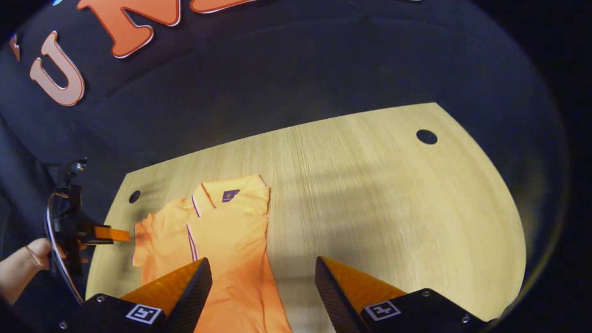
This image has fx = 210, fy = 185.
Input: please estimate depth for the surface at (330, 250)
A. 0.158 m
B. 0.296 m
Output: B. 0.296 m
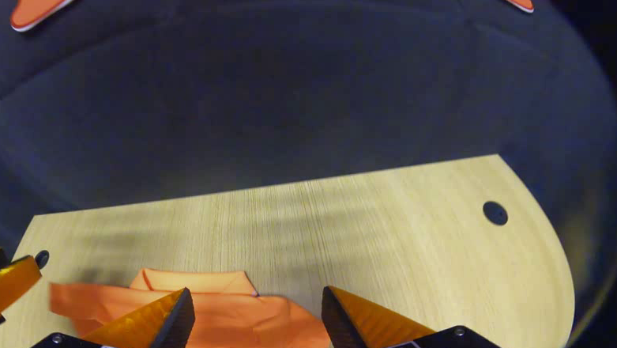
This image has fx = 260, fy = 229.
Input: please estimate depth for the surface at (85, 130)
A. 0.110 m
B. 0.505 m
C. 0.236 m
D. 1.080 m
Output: C. 0.236 m
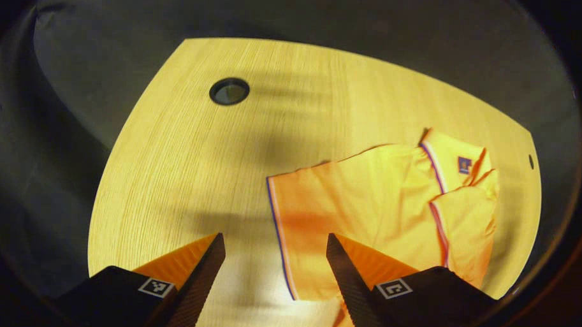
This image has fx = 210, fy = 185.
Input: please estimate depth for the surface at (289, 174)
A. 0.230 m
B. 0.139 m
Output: A. 0.230 m
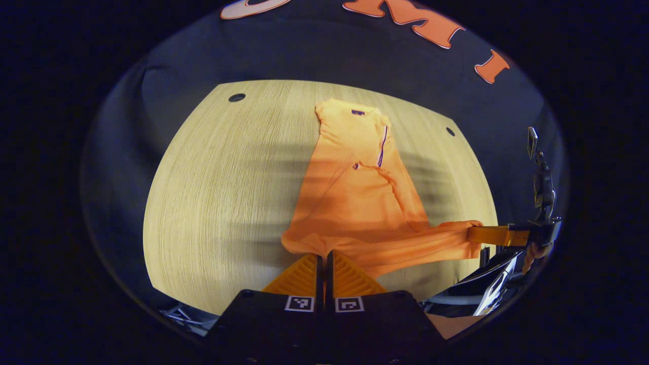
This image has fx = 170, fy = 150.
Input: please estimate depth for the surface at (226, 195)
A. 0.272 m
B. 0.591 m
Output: A. 0.272 m
